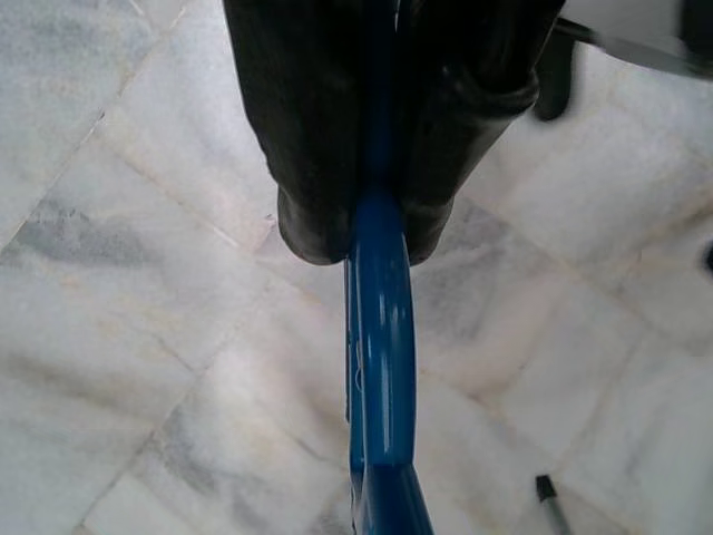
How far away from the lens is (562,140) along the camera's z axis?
642 millimetres

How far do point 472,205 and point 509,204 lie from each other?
55 mm

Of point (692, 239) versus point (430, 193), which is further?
point (692, 239)

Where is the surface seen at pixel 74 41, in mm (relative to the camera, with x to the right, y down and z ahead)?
(-390, -319, 605)

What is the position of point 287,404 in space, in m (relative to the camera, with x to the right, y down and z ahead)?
(-0.106, 0.202, 0.681)

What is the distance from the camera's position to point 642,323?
0.687 meters

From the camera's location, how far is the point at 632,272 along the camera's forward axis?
2.211ft

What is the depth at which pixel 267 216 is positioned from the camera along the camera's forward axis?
0.643 meters

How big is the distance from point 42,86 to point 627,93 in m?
0.834

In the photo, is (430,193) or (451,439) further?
(451,439)

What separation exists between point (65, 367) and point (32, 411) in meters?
0.089

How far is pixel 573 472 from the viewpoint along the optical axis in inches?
28.10

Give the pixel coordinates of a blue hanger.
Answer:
(379, 367)

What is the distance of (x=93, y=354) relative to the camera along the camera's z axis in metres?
0.665

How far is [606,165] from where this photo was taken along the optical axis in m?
0.649

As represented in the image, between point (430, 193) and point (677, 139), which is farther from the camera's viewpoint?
point (677, 139)

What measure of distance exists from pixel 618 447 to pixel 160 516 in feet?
2.465

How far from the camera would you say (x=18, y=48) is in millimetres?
606
